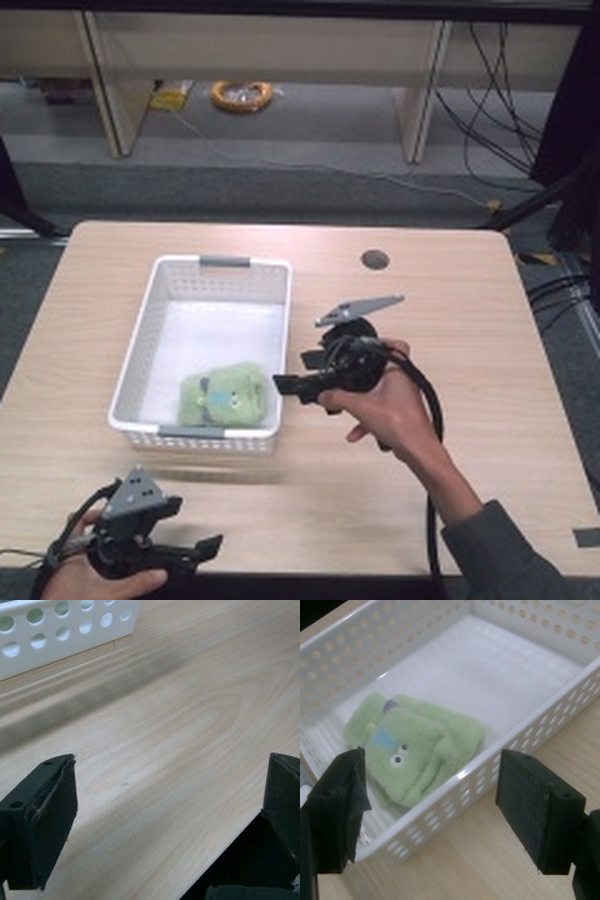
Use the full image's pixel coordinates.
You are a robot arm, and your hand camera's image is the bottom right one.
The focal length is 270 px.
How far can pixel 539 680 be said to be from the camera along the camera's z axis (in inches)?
11.39

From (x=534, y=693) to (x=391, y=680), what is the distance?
0.157 metres

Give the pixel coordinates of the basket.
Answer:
[543, 734]

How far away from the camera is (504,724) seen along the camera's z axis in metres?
0.268

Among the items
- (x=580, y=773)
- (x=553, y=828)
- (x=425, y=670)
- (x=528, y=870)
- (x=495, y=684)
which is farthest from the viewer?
(x=425, y=670)

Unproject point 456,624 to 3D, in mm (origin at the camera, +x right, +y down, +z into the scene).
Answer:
(8, -161, 354)

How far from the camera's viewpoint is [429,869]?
8.22 inches

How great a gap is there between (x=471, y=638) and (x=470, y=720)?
0.415ft

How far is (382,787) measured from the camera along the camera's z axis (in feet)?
0.701

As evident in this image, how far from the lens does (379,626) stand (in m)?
0.285

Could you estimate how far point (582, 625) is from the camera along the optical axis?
0.900ft

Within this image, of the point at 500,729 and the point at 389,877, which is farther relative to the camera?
the point at 500,729

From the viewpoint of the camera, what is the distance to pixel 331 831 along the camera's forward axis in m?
0.065

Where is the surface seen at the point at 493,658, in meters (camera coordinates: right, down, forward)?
(0.047, -0.103, 0.314)

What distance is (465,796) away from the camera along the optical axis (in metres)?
0.197

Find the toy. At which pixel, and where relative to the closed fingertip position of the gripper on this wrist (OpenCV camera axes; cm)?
[418,746], offset (-1.6, -0.9, 9.6)

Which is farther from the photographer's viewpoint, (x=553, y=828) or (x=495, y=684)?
(x=495, y=684)

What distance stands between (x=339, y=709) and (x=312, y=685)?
0.043 meters

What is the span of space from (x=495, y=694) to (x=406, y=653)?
0.124m
